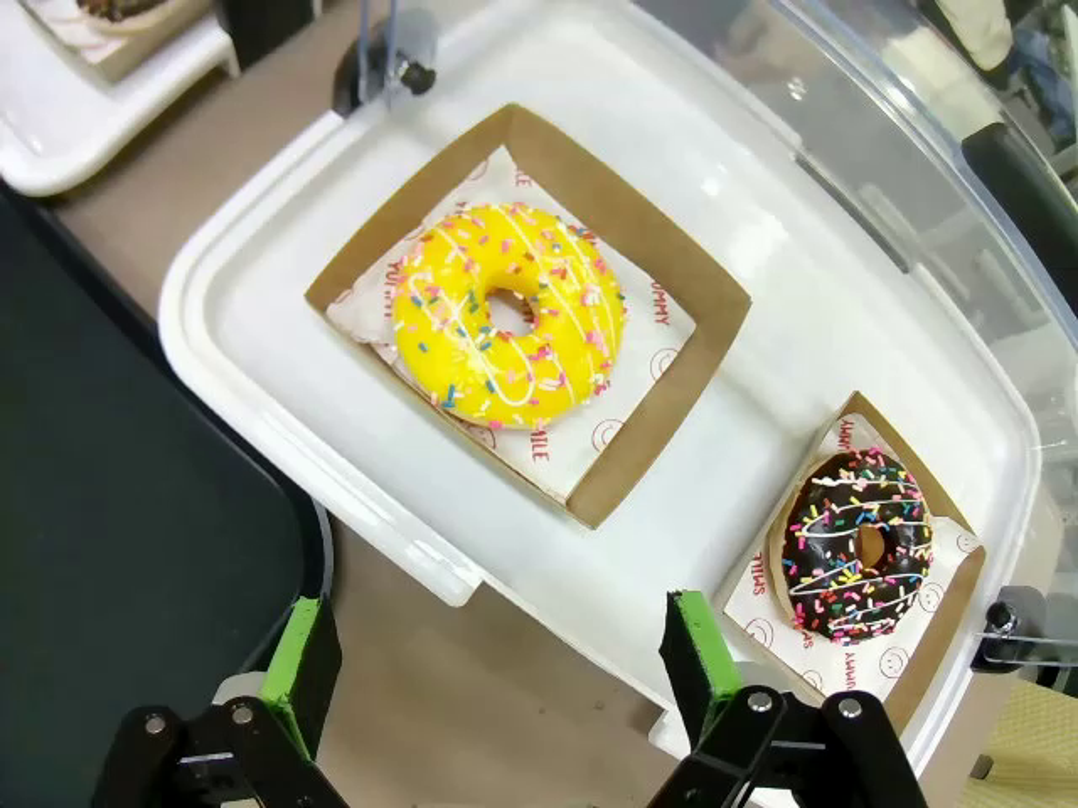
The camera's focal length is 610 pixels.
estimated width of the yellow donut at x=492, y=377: 88 millimetres
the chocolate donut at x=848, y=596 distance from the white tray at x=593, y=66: 302 millimetres
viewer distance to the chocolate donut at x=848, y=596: 237 millimetres
